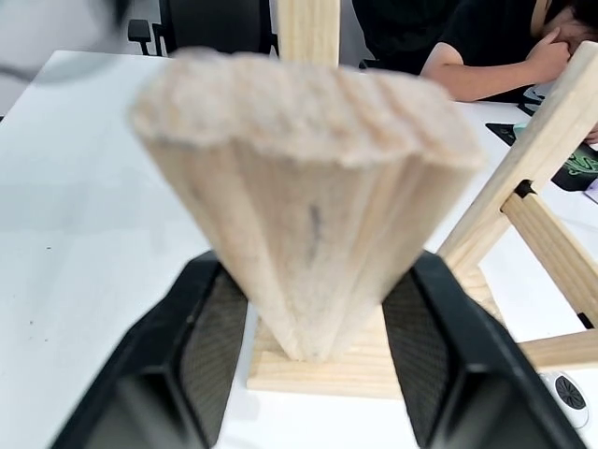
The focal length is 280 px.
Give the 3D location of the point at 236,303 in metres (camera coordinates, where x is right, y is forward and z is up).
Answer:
(-0.018, 0.078, -0.018)

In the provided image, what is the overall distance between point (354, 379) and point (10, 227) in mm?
335

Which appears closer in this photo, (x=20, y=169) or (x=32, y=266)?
(x=32, y=266)

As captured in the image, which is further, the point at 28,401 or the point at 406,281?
the point at 28,401

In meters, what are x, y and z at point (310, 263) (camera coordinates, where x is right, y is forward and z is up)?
(0.002, 0.060, -0.005)

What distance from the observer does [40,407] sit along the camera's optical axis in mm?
180

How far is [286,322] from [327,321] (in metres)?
0.014

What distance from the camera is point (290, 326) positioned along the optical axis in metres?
0.097

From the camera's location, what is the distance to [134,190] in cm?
31.0

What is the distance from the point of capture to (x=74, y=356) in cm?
20.1

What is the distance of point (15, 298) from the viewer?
22.1 cm

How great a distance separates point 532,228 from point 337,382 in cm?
16.0

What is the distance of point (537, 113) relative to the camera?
0.157 meters

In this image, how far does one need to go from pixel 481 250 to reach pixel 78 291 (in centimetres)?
32.7

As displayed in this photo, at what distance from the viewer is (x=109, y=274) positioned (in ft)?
0.802

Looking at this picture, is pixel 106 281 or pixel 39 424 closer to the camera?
pixel 39 424

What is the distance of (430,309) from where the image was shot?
0.060m

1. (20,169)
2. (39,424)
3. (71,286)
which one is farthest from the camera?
(20,169)

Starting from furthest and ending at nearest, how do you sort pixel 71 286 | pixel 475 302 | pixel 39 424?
pixel 71 286 > pixel 39 424 > pixel 475 302

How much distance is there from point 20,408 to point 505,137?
714 millimetres

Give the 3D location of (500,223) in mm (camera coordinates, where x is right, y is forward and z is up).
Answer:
(143, 206, 11)

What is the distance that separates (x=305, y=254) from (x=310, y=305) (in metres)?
0.025

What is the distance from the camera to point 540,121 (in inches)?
6.11
